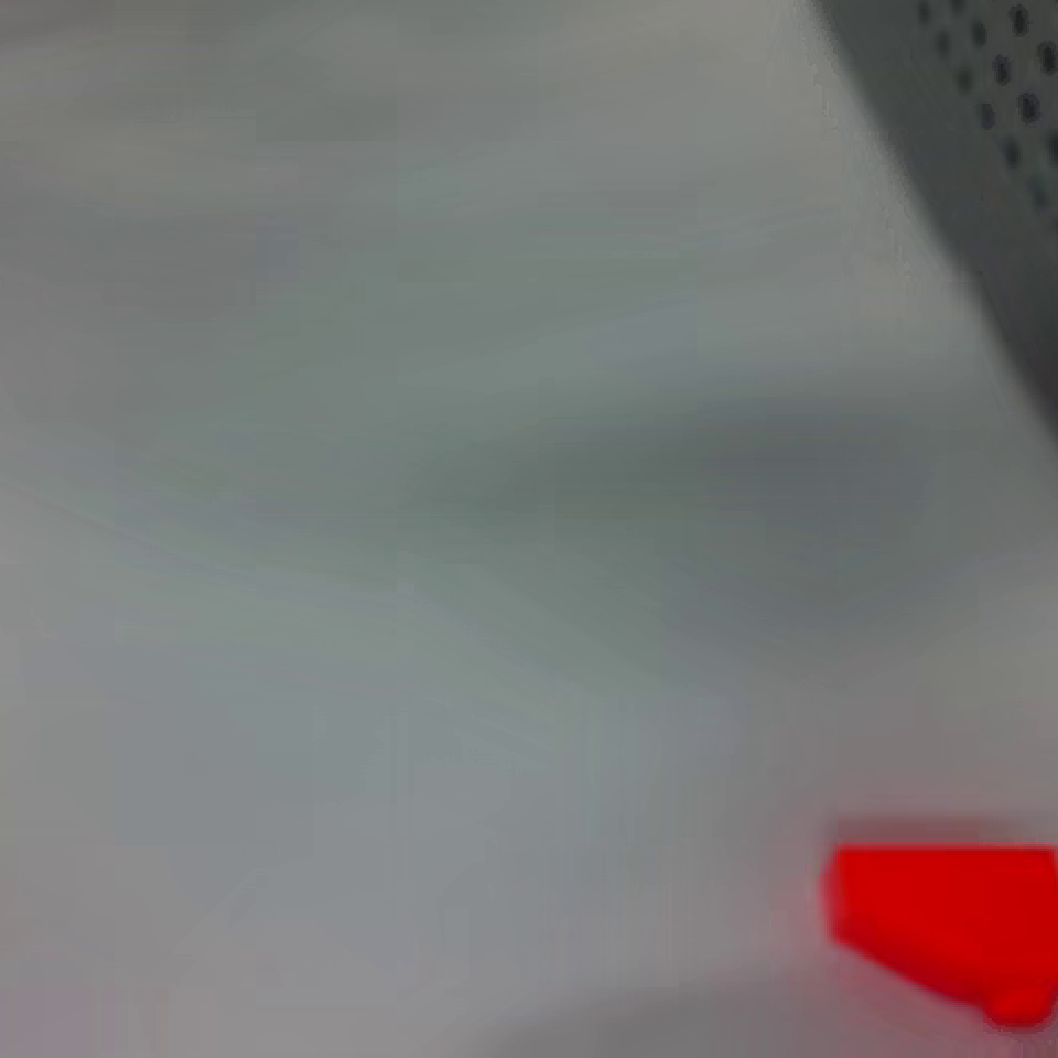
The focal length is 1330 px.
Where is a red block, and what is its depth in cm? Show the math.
Position in the image: (966, 920)
Opposite edges: (955, 847), (955, 999)
Apparent span = 999 − 847 = 152 px
Real span ≈ 2.2 cm
Depth = focal length × real span ÷ apparent span = 1330 × 2.2 ÷ 152 = 19.3 cm
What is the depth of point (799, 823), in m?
0.22
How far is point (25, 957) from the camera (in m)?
0.22
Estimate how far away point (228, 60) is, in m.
0.34
